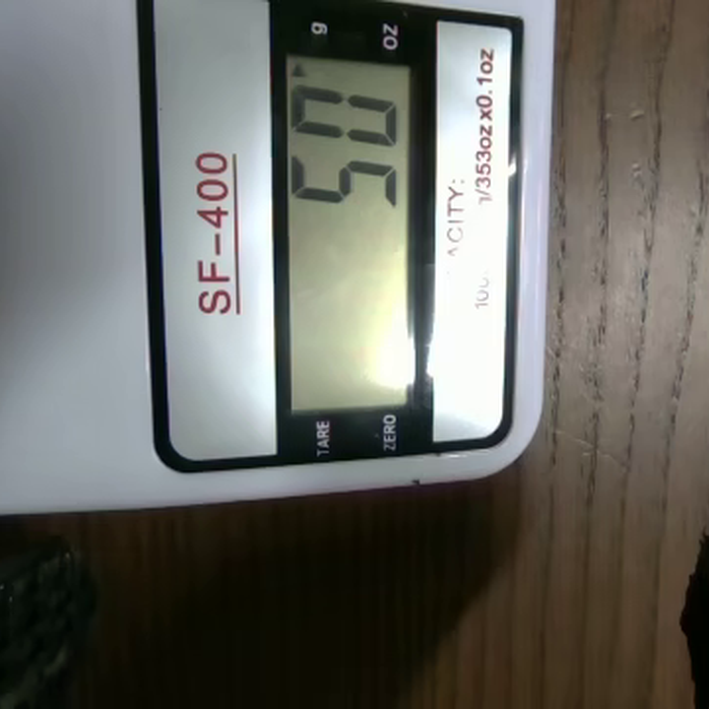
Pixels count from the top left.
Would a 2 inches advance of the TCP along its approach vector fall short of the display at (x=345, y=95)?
No
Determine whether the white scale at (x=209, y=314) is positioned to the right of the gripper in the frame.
No
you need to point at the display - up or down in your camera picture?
Up
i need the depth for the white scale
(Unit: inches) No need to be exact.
4 inches
